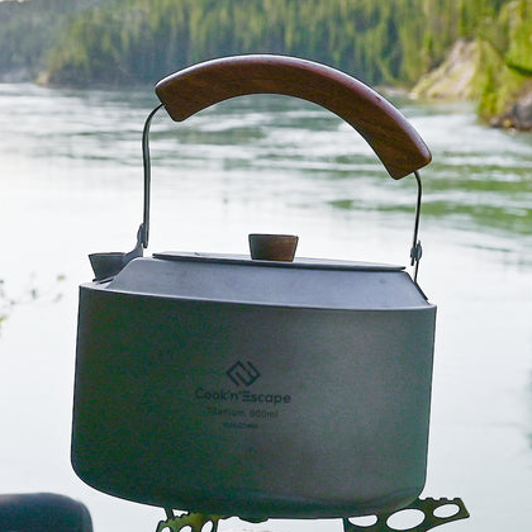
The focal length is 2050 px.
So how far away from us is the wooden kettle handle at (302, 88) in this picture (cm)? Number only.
89.9
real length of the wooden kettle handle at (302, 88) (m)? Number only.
0.120
